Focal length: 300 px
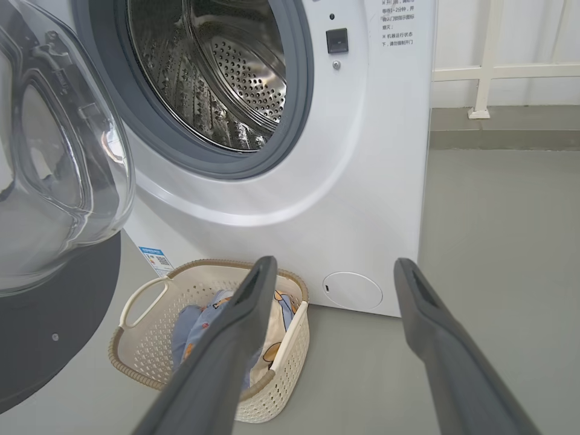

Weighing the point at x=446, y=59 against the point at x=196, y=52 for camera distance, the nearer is the point at x=196, y=52.
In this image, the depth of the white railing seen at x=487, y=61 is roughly 84.7 centimetres.
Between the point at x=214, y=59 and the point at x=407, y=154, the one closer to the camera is the point at x=407, y=154.
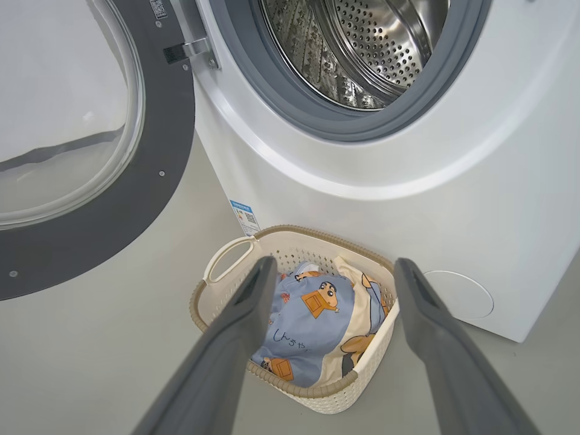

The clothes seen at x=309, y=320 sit 39.7 centimetres from the camera.
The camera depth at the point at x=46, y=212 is 37.2 centimetres.
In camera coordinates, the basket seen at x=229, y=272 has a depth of 51.5 centimetres.
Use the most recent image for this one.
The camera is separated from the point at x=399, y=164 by 35.3 centimetres.
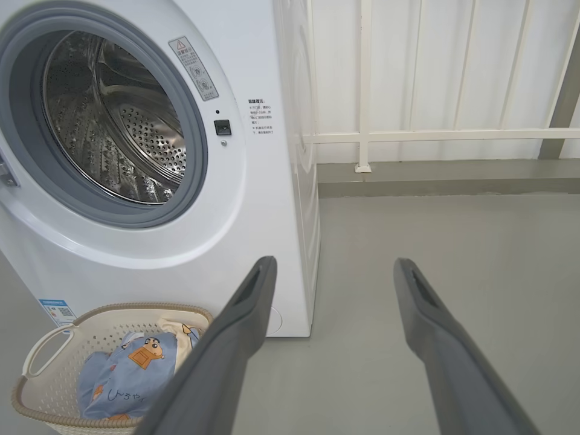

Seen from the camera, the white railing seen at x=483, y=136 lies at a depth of 109.5 centimetres.
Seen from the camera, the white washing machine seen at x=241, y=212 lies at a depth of 48.9 centimetres.
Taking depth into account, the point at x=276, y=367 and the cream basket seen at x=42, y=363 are 39.9 centimetres apart.
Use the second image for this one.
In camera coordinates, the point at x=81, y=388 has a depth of 54.8 centimetres.
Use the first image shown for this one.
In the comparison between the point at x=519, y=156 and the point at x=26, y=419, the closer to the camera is the point at x=26, y=419.
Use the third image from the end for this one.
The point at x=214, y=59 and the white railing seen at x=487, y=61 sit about 79.8 centimetres from each other.
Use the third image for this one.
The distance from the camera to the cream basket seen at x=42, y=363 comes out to 53.8 centimetres.
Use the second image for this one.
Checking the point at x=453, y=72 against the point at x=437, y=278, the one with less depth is the point at x=453, y=72.
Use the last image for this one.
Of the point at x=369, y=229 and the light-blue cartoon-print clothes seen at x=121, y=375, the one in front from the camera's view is the light-blue cartoon-print clothes seen at x=121, y=375.
